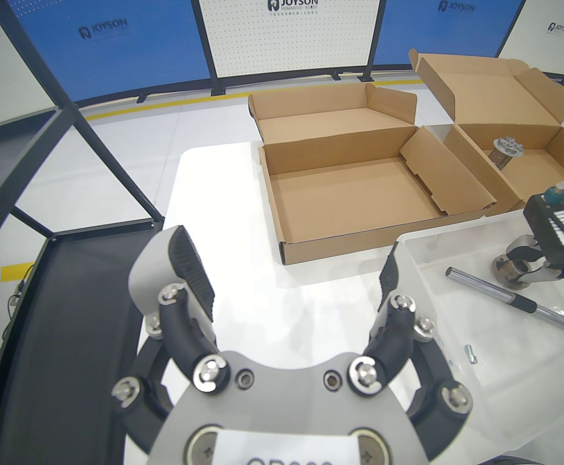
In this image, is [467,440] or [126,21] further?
[126,21]

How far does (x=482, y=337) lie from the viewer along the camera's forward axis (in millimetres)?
250

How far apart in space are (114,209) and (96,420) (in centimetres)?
114.0

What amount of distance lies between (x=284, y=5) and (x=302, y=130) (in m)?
1.496

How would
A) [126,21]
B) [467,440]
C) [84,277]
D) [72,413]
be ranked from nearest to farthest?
[467,440] → [72,413] → [84,277] → [126,21]

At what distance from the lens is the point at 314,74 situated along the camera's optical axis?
1.633 m

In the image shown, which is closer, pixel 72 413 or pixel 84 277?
pixel 72 413

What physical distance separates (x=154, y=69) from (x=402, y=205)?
1.945 meters

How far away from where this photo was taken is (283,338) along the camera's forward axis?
264mm

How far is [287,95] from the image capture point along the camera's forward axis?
0.486 meters

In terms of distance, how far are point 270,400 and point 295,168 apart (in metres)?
0.412

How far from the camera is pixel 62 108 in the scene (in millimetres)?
317

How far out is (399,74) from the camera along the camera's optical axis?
5.790 ft

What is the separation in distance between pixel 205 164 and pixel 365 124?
1.200 feet

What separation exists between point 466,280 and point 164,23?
2.029 metres

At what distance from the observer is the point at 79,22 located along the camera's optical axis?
1.162m

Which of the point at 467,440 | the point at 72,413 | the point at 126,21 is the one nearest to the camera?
the point at 467,440

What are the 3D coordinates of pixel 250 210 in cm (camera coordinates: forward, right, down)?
(38.3, -5.0, -4.1)

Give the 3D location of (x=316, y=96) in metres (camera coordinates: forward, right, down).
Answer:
(0.496, 0.092, -0.328)

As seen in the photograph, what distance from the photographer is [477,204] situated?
32.7 cm

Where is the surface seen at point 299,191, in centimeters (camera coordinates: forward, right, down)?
(40.8, 4.2, -8.0)

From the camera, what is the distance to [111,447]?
0.897 feet

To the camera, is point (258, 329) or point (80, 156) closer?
point (258, 329)
